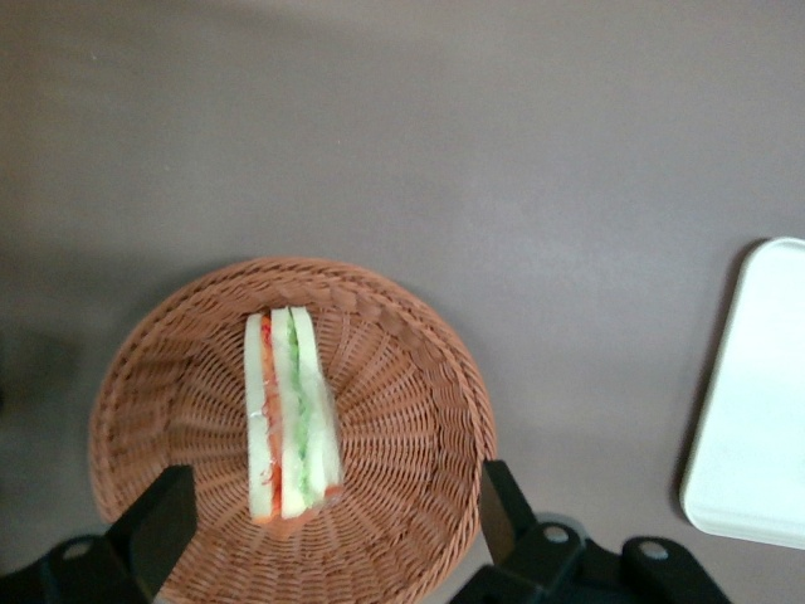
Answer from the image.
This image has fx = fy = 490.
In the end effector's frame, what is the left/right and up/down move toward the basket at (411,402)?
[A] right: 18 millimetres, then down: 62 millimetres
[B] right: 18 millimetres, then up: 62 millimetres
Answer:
A
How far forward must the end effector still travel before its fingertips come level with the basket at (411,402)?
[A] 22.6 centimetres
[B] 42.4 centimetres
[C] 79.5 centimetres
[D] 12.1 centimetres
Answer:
A
